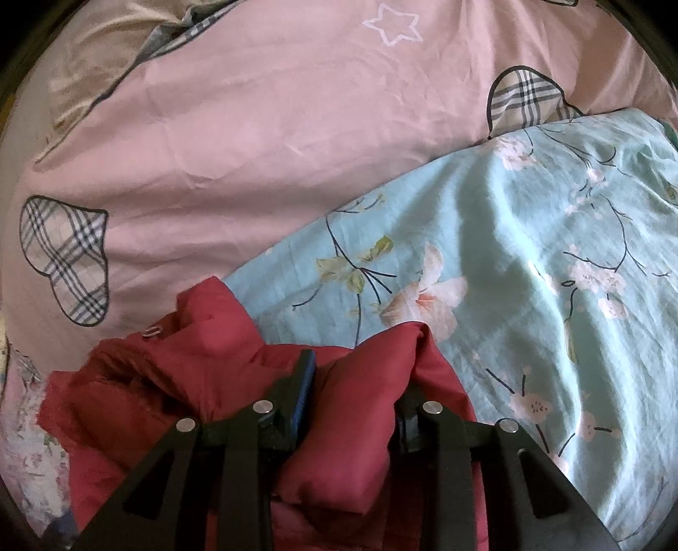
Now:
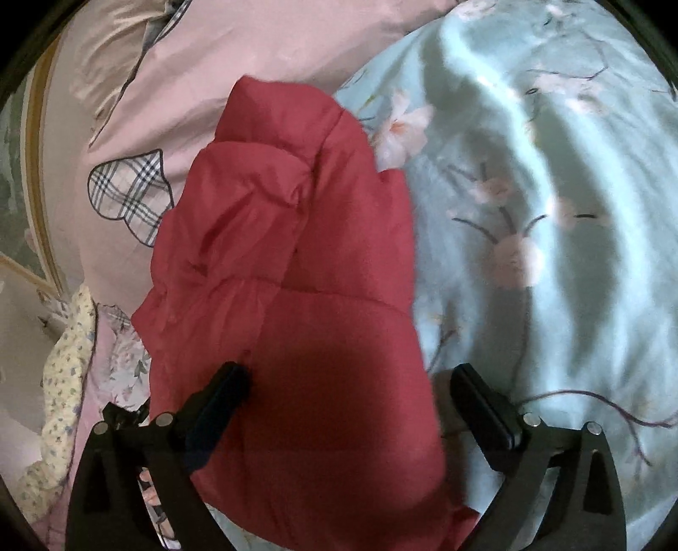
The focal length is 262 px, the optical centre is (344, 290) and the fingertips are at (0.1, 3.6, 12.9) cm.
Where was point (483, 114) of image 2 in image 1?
[532, 318]
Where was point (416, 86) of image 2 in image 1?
[452, 247]
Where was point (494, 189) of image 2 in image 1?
[534, 406]
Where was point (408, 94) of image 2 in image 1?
[442, 257]
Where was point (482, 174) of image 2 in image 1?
[522, 388]
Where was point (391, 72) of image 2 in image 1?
[416, 212]
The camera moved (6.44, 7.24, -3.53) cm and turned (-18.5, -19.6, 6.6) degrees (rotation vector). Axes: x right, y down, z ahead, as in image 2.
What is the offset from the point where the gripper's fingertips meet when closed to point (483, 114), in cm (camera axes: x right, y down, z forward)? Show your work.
Match in image 1: (532, 318)
Lens distortion: noticeable, but triangulation still works here
With the camera's turn undone = (532, 318) rotated by (18.5, 19.6, -6.6) degrees = (733, 185)
Shift in x = 733 - 483 = 250 px
Pixels from centre = 733 - 344 = 389 px
Depth = (focal length * move right - pixels from centre * move ahead) / shift = (262 * 6.44 - 389 * (-3.53)) / 250 = (1687.28 - (-1373.17)) / 250 = 3060.45 / 250 = 12.2 cm
Right of the camera: about 9.0 cm
Down from the camera: about -11.3 cm
From the fingertips = (right, down, depth) - fingertips = (9.0, -11.3, 12.2) - (0.1, 3.6, 12.9) = (8.9, -14.9, -0.7) cm
Between the fingers? no
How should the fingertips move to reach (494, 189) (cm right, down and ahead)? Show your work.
Match in image 1: (534, 406)
Lens distortion: too large to triangulate
Depth by eye: about 11.2 cm
Right of the camera: about 7.8 cm
Down from the camera: about -5.2 cm
From the fingertips = (right, down, depth) - fingertips = (7.8, -5.2, 11.2) - (0.1, 3.6, 12.9) = (7.7, -8.8, -1.7) cm
Between the fingers? no
